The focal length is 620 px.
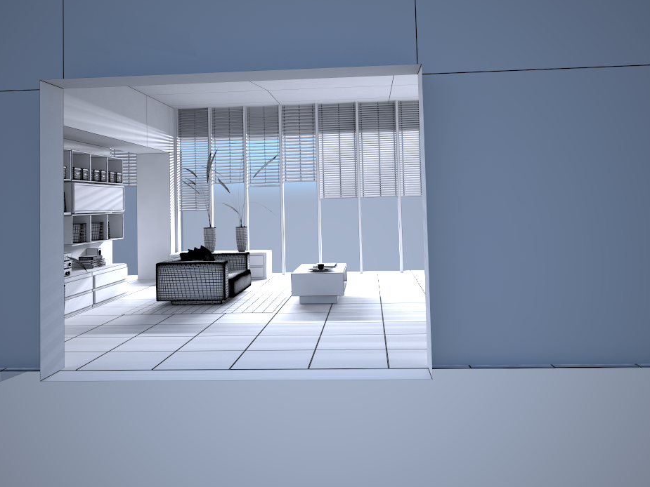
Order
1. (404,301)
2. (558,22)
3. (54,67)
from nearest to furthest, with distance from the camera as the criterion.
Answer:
(558,22) < (54,67) < (404,301)

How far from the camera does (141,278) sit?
1103cm

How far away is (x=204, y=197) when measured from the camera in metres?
10.9

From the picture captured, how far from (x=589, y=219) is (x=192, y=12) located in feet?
11.4

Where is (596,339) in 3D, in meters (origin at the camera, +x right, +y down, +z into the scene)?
(2.02, 0.71, 4.71)

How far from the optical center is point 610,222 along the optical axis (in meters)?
4.65

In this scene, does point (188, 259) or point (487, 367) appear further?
point (188, 259)

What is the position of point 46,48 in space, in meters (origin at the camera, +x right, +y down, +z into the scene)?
(-2.26, -1.57, 4.87)

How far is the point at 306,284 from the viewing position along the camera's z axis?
25.5 ft

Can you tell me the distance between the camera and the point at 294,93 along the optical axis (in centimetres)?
990

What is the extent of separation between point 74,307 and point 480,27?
5607mm

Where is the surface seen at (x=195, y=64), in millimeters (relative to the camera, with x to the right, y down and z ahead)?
(-1028, -1415, 4793)

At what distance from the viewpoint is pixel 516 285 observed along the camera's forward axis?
15.5 feet

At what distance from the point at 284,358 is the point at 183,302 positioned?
3229 mm

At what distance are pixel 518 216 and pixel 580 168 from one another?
589mm

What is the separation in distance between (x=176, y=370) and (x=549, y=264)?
9.62 ft

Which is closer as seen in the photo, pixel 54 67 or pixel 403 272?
pixel 54 67

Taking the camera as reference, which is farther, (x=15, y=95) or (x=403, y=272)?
(x=403, y=272)

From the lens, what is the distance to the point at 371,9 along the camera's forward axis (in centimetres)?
467

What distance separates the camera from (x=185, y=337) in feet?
19.9

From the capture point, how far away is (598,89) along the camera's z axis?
4.59m

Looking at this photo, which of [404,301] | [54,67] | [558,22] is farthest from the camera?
[404,301]

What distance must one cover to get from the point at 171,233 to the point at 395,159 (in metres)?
4.18
